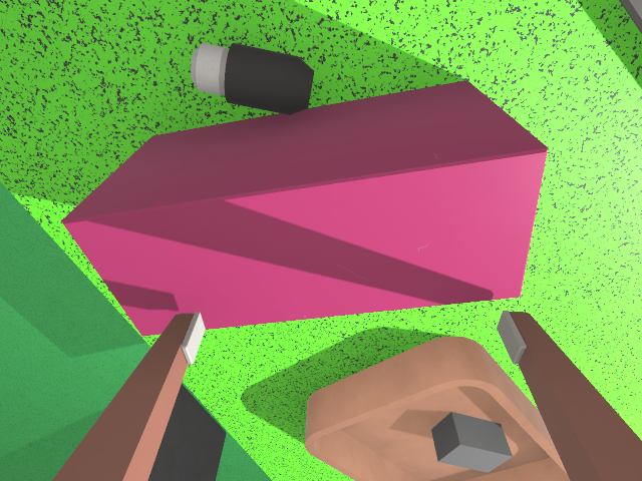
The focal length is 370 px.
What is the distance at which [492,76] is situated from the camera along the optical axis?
0.516 ft

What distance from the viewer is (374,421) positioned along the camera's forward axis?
0.319m

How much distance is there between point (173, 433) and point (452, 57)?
1567 millimetres

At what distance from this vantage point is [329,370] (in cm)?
28.2

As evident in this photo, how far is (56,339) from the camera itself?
4.403ft

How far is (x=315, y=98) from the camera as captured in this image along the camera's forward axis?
164 millimetres

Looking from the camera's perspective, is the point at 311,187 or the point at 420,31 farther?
the point at 420,31

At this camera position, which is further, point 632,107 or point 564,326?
point 564,326

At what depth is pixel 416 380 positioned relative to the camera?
0.803 feet

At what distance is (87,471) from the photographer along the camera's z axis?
0.286ft

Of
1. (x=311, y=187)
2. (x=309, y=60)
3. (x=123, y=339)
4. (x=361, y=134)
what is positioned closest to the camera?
(x=311, y=187)

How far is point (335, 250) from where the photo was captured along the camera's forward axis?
4.70 inches

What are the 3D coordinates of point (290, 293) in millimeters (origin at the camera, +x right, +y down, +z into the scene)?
(-11, 19, 131)

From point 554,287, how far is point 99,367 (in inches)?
64.32

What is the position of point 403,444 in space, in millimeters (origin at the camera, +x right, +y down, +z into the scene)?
(76, 187, 341)

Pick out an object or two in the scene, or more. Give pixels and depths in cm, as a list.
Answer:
- tray (411, 425): 32.1 cm
- block (319, 212): 11.1 cm
- plug (253, 77): 13.9 cm

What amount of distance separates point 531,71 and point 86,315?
145.1 cm

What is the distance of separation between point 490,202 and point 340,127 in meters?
0.061
